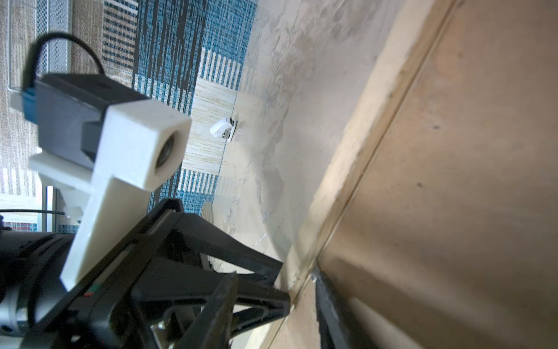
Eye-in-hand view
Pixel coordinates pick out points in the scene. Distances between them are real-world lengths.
The straight-line distance between pixel <345, 167> and pixel <148, 290> is 4.3 inches.
From the look of it, pixel <404, 149> is 2.7 inches from the camera.
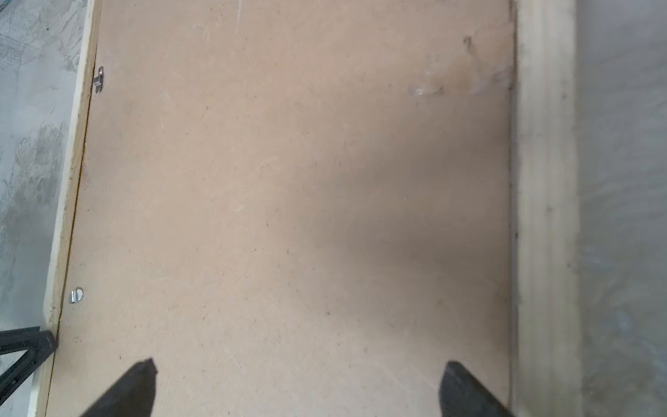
The straight-line distance between pixel <351, 208> and pixel <405, 384> is 2.7 inches.
From the look of it, pixel <184, 140> is 8.6 inches from the camera.
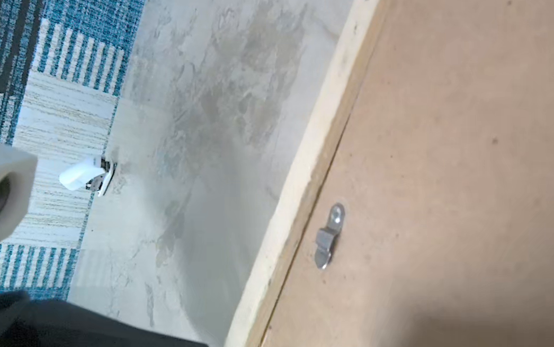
The straight-line distance between pixel <474, 279> and pixel <459, 146> is 1.4 inches.
From the look of it, pixel <474, 279> is 3.4 inches from the camera.
